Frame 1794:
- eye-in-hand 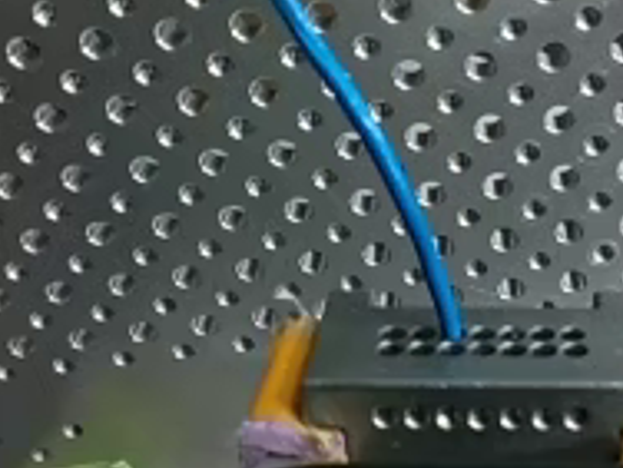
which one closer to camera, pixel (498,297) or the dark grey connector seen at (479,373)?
The dark grey connector seen at (479,373)

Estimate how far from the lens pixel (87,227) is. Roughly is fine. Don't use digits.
Thirty-one centimetres

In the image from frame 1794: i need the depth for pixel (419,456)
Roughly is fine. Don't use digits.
Eleven centimetres

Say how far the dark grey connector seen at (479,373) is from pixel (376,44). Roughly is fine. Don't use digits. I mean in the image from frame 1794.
Eighteen centimetres

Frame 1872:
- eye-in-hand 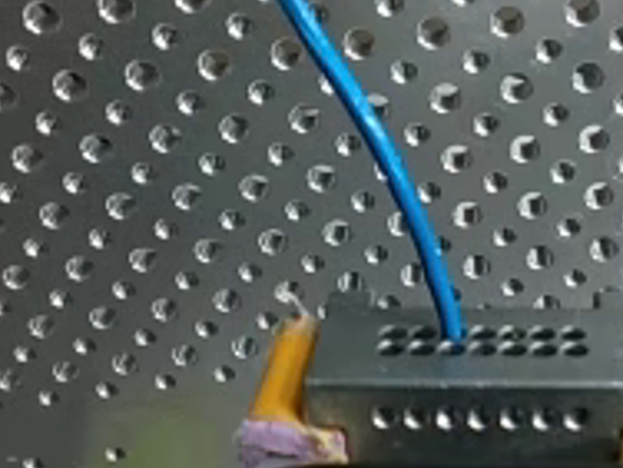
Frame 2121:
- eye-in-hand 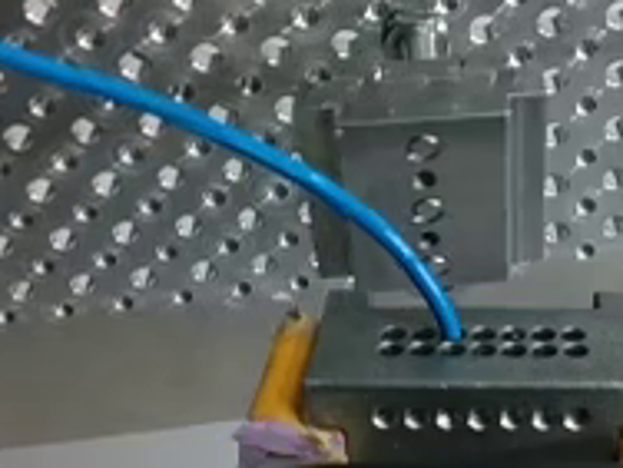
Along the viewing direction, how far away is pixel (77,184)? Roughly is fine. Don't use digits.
Thirty-three centimetres

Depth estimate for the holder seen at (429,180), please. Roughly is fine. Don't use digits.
Eighteen centimetres

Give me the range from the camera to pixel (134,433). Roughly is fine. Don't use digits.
Forty-one centimetres

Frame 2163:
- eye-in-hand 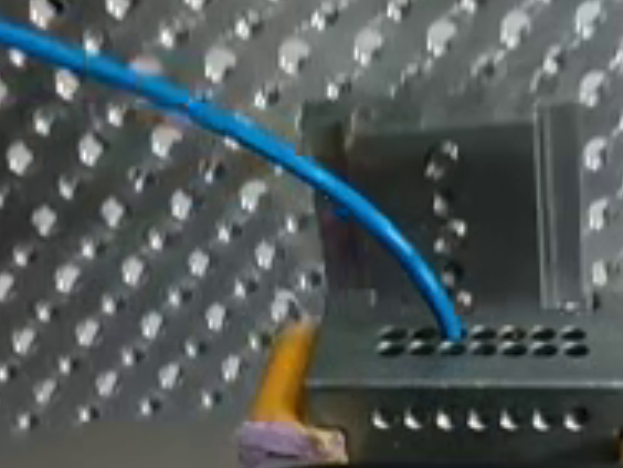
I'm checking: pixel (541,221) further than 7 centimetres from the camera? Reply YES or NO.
YES

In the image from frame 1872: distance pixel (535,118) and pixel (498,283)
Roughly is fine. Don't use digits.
Six centimetres

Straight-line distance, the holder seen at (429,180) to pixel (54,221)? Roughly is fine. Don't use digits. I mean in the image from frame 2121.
Nineteen centimetres

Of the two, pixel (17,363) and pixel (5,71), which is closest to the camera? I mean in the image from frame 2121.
Pixel (5,71)

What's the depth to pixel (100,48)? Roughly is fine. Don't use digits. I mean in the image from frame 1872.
Twenty-eight centimetres

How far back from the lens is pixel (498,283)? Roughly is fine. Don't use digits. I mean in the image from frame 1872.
Thirty-one centimetres

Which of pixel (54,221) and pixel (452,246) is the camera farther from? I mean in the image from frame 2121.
Pixel (54,221)

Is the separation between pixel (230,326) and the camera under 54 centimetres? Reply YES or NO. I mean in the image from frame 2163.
YES

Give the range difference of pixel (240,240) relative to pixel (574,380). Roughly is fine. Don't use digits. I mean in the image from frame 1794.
Twenty-one centimetres

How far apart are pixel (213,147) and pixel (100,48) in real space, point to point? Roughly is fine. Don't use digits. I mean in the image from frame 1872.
Four centimetres

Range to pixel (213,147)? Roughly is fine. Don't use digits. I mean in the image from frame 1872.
Twenty-nine centimetres

